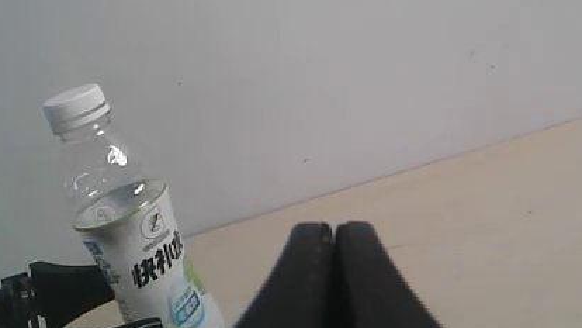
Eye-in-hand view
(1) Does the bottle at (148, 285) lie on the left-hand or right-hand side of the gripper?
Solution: Going by the photo, left.
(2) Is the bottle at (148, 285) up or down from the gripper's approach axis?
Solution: Shift down.
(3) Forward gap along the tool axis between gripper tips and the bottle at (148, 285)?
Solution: Something like 11.7 in.
